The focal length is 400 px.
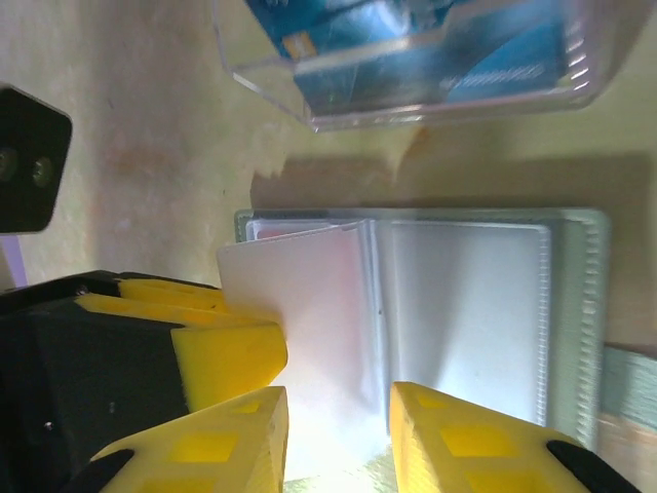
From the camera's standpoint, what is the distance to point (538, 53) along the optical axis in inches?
3.92

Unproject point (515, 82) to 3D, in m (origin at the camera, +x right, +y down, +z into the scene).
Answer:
(0.051, -0.046, 0.110)

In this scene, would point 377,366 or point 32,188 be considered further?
point 377,366

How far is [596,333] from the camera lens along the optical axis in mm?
113

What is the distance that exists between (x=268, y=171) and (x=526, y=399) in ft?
0.469

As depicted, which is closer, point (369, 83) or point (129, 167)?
point (369, 83)

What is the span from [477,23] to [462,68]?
1.8 centimetres

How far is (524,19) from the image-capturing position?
3.58 inches

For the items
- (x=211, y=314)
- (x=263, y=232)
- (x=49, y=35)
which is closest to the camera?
(x=211, y=314)

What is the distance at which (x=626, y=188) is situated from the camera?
108 mm

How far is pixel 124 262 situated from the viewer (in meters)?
0.314

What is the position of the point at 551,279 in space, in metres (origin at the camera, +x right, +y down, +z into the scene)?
(0.065, 0.010, 0.117)

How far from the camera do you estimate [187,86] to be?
22.2cm

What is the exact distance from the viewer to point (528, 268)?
0.120 meters

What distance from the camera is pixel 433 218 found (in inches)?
5.57

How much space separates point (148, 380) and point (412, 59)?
0.378 feet

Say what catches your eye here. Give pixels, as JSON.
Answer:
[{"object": "clear box", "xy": [267, 87]}]

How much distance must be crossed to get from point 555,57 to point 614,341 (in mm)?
82
